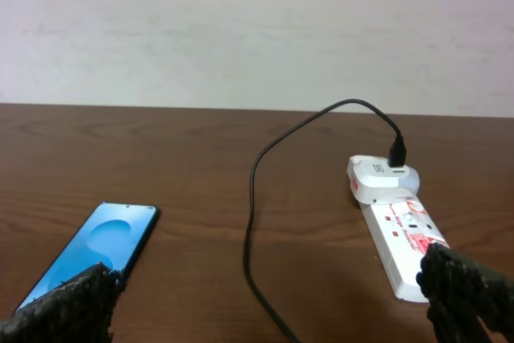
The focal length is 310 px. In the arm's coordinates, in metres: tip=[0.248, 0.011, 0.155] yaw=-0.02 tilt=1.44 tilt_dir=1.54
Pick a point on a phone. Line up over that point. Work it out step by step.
Phone: pixel (110, 237)
Spot straight below the gripper: below the picture
Gap right in the picture ≈ -0.147 m
Gap up in the picture ≈ 0.175 m
Picture right, in the arm's axes = (cos(yaw), sin(yaw)) = (cos(-0.02), sin(-0.02)) = (1.000, -0.020)
Picture up, in the arm's axes = (-sin(yaw), cos(yaw)) = (0.020, 1.000)
Move = gap right * picture right + gap up * picture up = -0.147 * (1.000, -0.020) + 0.175 * (0.020, 1.000) = (-0.143, 0.178) m
Goal = tip + move = (0.248, 0.011) + (-0.143, 0.178) = (0.105, 0.189) m
Length of the move = sqrt((-0.143)^2 + 0.178^2) = 0.228 m
Lined up before moving (within 0.02 m)? 0.228 >= 0.02, so no
